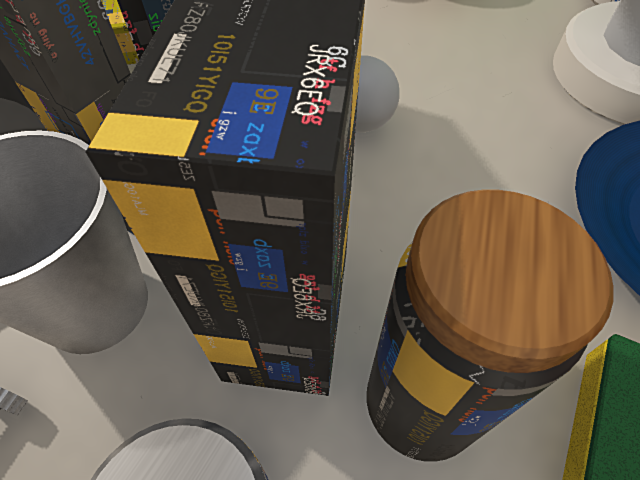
Q1. Depth of the spot at 245,473 from the viewer? A rough figure will do.
A1. 0.20 metres

Q2. how far is it the jar at 482,319 to the box at 244,177
A rough figure will do.
A2. 0.07 metres

Q3. delta depth the spot at 86,402 vs the spot at 143,436? A rough figure will do.
A3. 0.04 metres

Q4. How much distance separates the camera from the cup at 84,272? A rough figure will do.
A4. 0.21 metres

Q5. Who is nearer to the camera, the box at 244,177 or the spot at 2,325?
A5. the box at 244,177

Q6. What's the camera depth reading for the jar at 482,319? A rough figure will do.
A6. 0.12 metres

Q7. How far is the spot at 50,52 away from the cup at 84,272? A rough figure will do.
A7. 0.10 metres

Q8. Work out how far the spot at 245,473 is from the spot at 311,11. A rough figure will do.
A8. 0.19 metres

